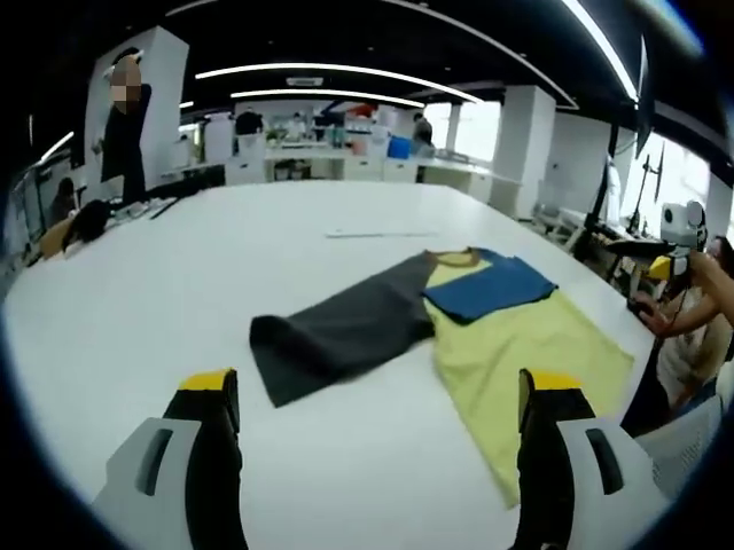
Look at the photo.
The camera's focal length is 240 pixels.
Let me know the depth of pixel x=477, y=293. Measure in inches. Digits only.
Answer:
14.7
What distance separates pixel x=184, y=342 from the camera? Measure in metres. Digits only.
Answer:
0.224
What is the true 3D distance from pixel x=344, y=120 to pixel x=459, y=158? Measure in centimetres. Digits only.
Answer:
296.6
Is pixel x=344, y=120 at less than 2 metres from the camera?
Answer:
no
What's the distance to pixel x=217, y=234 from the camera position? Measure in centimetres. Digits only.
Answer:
48.6
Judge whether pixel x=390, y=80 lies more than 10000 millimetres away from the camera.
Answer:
no
